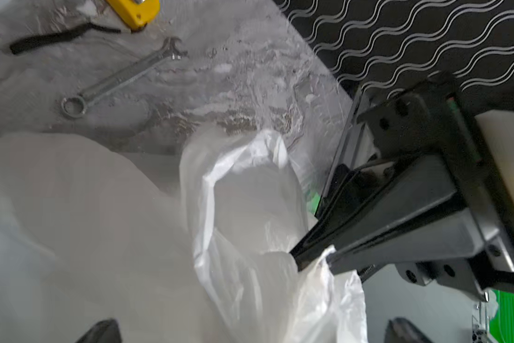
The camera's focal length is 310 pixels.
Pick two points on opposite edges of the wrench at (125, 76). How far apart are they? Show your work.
True size ≈ 16.3 cm
Endpoints: (63, 113), (178, 46)
Size in pixels = √((178 − 63)² + (113 − 46)²) = 133 px
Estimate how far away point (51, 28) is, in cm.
32.7
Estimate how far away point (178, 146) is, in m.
0.378
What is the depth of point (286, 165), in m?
0.165
